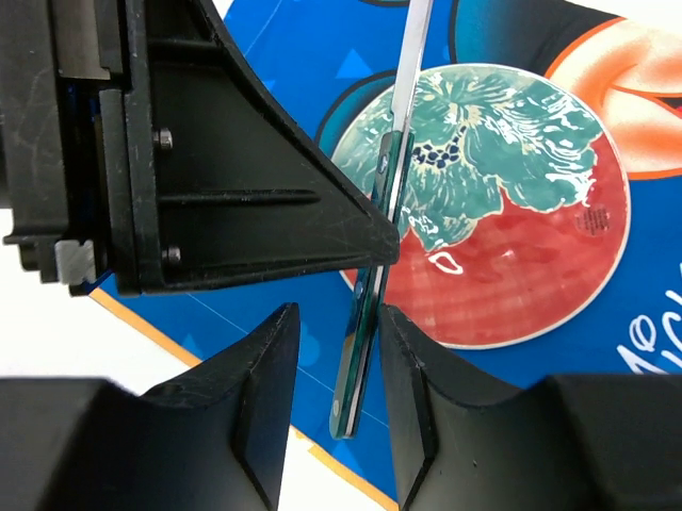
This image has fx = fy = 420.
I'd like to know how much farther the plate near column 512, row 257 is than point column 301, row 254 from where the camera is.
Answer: 7.0 inches, approximately.
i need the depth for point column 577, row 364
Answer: Roughly 11.6 inches.
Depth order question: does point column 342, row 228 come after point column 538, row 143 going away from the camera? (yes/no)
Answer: no
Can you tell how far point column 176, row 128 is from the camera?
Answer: It's roughly 4.4 inches from the lens.
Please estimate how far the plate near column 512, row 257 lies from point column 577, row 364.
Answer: Best guess: 3.4 inches.
